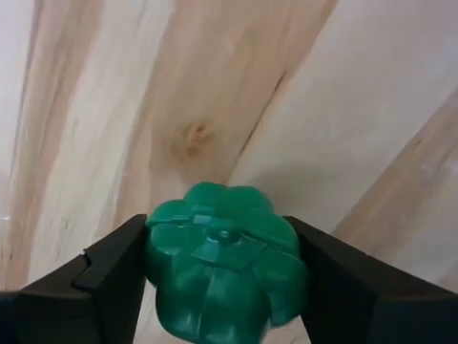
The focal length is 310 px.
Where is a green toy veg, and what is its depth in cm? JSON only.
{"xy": [228, 273], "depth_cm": 7.8}
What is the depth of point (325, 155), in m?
0.12
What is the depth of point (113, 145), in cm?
13.5
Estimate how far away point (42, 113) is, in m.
0.13
